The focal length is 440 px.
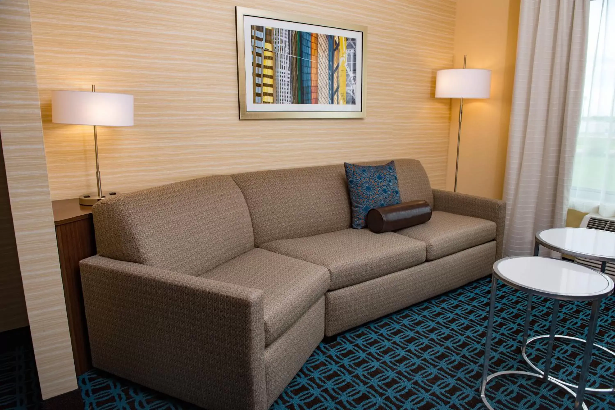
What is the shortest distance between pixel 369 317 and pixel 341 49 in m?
2.04

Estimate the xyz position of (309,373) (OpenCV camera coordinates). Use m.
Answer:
(0.01, 0.82, 2.12)

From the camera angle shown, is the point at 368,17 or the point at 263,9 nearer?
the point at 263,9

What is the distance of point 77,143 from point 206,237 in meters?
0.91

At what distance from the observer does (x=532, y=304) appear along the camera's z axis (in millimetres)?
2773

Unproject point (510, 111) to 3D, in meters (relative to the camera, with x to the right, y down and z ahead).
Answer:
(1.76, -0.81, 3.82)

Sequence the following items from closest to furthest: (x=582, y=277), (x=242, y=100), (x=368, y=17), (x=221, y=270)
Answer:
(x=582, y=277) < (x=221, y=270) < (x=242, y=100) < (x=368, y=17)

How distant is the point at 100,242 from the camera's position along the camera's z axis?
2033 mm

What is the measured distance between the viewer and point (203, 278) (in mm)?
1935

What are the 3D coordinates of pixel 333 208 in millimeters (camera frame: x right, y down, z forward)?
(183, 24, 3051)

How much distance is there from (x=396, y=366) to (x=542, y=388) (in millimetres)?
662

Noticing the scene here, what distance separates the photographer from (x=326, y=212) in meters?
3.01

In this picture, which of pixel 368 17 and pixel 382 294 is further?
pixel 368 17

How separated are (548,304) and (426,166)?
5.69 feet

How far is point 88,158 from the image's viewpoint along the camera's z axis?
2.47 meters

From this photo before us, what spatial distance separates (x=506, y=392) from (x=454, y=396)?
0.83 ft

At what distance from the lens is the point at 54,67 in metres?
2.31

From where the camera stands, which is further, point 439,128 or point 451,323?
point 439,128

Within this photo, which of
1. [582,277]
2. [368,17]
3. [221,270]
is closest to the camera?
[582,277]

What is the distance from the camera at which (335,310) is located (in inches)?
93.7

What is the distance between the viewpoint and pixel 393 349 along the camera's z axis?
2346 mm

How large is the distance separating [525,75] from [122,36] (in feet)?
9.77

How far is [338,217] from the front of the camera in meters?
3.07
